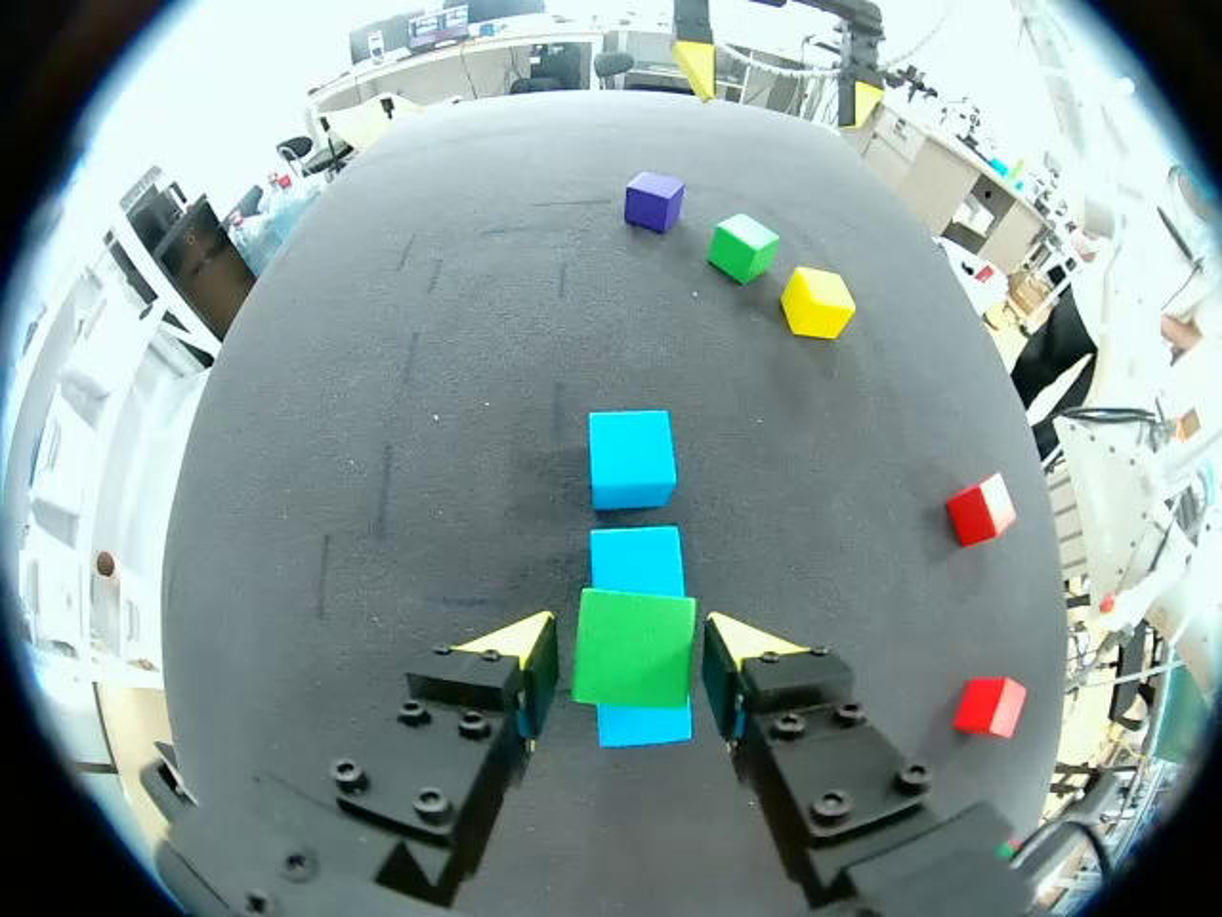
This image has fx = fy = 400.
### If the blue cube at <634, 476> gets picked up only if it is not closer to the camera than the green cube at <634, 639>, does the blue cube at <634, 476> get picked up?
(A) no (B) yes
B

### Suppose we store range-from-camera for the yellow cube at <816, 300> and the green cube at <634, 639>. Which gets the minimum of the two ranges, the green cube at <634, 639> or the yellow cube at <816, 300>?
(A) the green cube (B) the yellow cube
A

